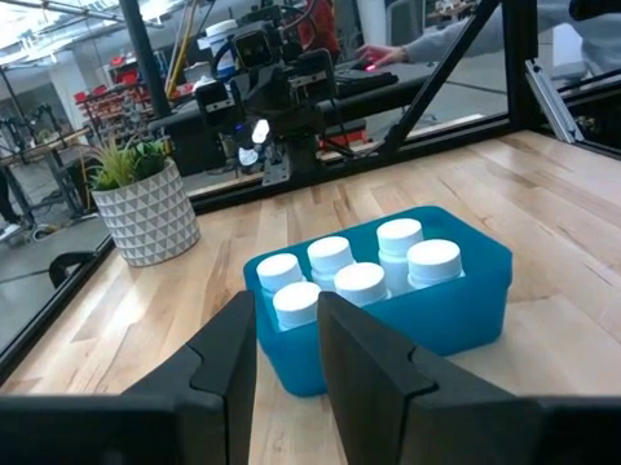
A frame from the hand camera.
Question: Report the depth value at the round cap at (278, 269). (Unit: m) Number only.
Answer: 0.28

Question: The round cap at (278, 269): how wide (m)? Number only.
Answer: 0.03

